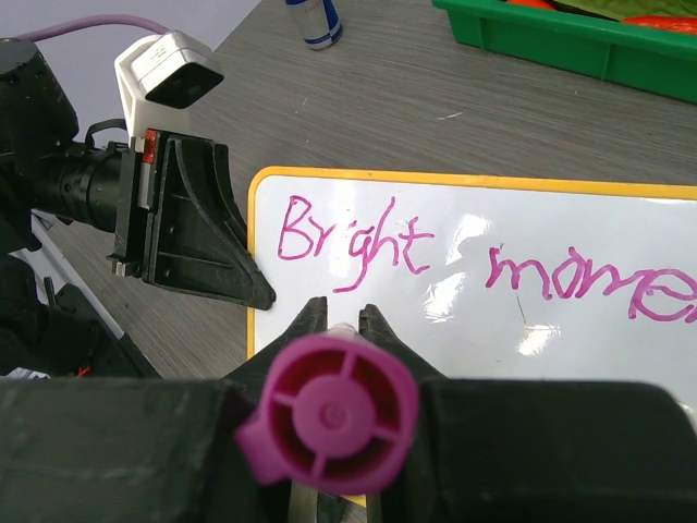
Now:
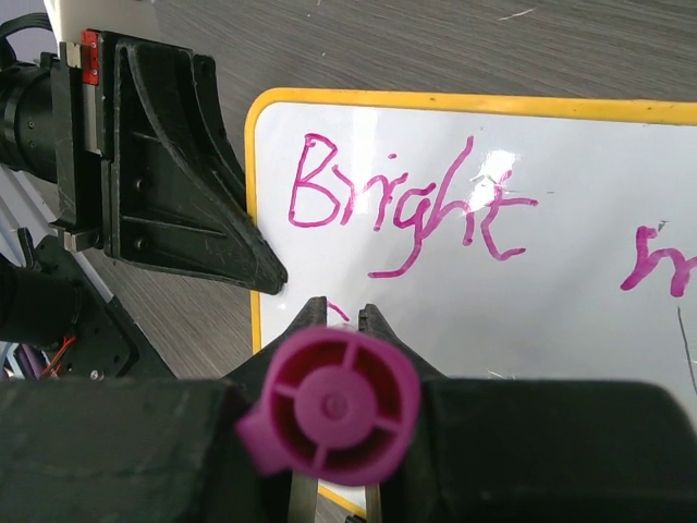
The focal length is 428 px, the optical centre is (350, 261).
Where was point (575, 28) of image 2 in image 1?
[490, 126]
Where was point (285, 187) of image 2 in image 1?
[276, 232]
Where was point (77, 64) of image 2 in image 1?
[141, 150]
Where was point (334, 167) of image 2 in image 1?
[309, 217]
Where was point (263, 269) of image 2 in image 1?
[258, 290]
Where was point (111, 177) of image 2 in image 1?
[154, 224]
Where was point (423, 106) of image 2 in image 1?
[364, 178]
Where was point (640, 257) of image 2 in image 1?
[493, 266]
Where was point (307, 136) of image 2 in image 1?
[291, 197]
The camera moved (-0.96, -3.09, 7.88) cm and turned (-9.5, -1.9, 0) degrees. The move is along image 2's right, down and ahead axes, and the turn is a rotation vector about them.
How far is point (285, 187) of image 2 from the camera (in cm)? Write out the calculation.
In image 1: (276, 232)
Lens distortion: small
With the camera's turn undone = (276, 232) rotated by (9.5, 1.9, 0) degrees = (289, 160)
Disparity in y = 160 - 187 = -27 px
Pixels from centre = 160 - 261 = -101 px
Depth = (focal length * move down - pixels from centre * move ahead) / disparity = (428 * (-3.09) - (-101) * 7.88) / (-27) = (-1322.52 - (-795.88)) / (-27) = -526.64 / (-27) = 19.5 cm
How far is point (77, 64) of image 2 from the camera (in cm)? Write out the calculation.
In image 1: (141, 150)
Lens distortion: small
With the camera's turn undone = (141, 150) rotated by (9.5, 1.9, 0) degrees = (147, 73)
Disparity in x = 147 - 77 = 70 px
Pixels from centre = 147 - 350 = -203 px
Depth = (focal length * move right - pixels from centre * move ahead) / disparity = (428 * (-0.96) - (-203) * 7.88) / 70 = (-410.88 - (-1599.64)) / 70 = 1188.76 / 70 = 17.0 cm
